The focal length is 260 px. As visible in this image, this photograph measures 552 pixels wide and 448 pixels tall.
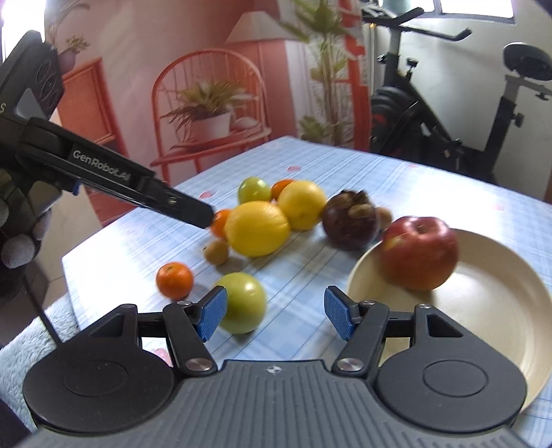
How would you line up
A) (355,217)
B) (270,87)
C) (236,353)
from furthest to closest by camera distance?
(270,87)
(355,217)
(236,353)

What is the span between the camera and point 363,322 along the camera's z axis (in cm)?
7.8

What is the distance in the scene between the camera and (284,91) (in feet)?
2.903

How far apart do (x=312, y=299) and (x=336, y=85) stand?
1.005m

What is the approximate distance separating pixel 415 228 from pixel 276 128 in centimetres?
87.2

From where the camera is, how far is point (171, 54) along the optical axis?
662 mm

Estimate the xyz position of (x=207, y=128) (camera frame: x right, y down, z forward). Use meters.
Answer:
(-0.233, -0.352, 0.848)

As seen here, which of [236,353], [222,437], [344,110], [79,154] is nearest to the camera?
[222,437]

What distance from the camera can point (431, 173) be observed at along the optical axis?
1.267ft

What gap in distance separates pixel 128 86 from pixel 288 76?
1.905ft

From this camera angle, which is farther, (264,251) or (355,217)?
(264,251)

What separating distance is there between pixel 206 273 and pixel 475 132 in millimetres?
1302

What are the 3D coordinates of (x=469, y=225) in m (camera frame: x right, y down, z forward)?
(0.245, -0.003, 0.255)

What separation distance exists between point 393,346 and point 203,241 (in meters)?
0.244

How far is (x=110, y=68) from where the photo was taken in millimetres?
592

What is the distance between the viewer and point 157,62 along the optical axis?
65.6cm

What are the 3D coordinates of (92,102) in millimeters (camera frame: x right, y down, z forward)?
(-599, -415, 622)

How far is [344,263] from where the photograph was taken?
244 millimetres

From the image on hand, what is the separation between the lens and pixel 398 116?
1.003 m

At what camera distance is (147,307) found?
0.230 metres

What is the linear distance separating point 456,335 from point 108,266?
1.208 ft

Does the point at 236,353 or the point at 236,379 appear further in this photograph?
the point at 236,353
